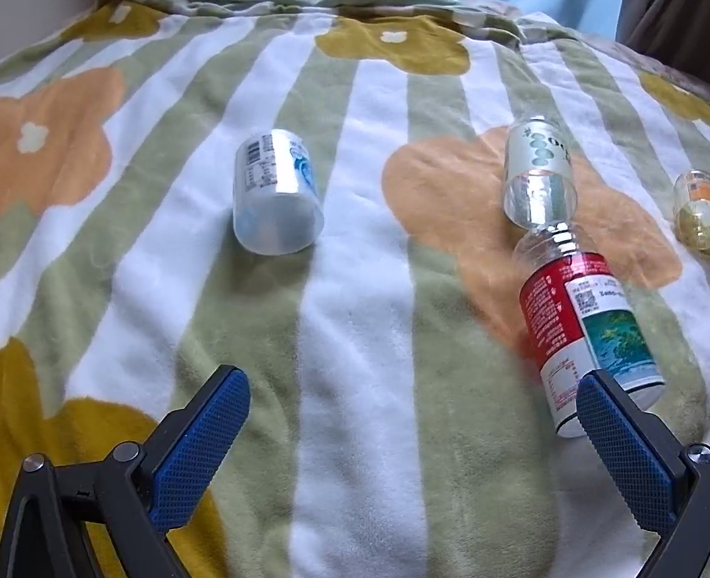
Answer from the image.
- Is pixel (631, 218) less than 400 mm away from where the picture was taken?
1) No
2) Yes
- 2
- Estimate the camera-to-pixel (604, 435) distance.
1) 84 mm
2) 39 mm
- 1
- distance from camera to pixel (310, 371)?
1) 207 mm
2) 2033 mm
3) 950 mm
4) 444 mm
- 1
